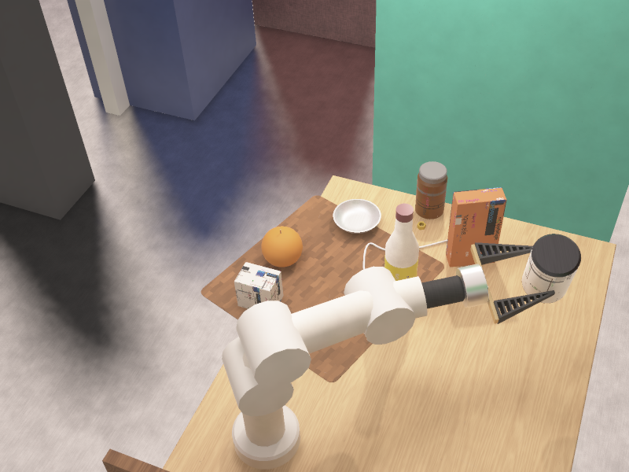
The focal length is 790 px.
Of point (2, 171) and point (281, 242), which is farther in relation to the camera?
point (2, 171)

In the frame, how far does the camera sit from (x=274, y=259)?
5.035 ft

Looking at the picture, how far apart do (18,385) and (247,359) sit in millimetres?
1242

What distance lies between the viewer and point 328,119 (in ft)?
9.443

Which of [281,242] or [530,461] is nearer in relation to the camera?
[530,461]

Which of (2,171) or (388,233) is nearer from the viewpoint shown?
(388,233)

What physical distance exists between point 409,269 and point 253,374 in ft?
1.400

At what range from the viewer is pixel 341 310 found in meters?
1.178

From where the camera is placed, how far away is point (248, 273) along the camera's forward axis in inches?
57.90

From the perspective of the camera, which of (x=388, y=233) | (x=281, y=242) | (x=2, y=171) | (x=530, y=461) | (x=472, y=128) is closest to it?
(x=530, y=461)

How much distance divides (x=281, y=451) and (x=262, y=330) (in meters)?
0.260

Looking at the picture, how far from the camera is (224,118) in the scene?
9.535 ft

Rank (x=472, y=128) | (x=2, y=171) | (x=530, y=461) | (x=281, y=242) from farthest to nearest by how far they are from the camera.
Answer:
(x=2, y=171), (x=472, y=128), (x=281, y=242), (x=530, y=461)

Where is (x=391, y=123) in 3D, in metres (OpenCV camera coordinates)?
(0.194, -0.286, 2.004)

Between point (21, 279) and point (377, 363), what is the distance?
1.398 meters

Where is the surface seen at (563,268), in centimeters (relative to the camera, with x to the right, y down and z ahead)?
(37.6, 4.9, 119.6)

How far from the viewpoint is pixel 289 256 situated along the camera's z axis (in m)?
1.531

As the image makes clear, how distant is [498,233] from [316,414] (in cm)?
49.2

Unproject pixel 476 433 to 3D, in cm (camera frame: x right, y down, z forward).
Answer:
(26.6, 32.6, 130.6)

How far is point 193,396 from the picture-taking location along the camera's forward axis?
2077 millimetres

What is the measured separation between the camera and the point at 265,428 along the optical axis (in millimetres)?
1224

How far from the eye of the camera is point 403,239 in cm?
137.6

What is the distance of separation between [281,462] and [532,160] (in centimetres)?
102.7
